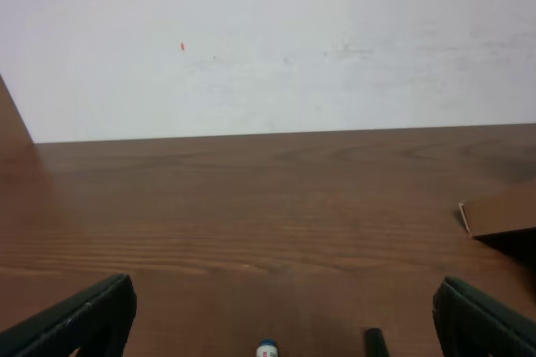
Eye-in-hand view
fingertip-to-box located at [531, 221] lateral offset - Right by 0.209m
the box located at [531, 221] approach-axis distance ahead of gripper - 0.153m
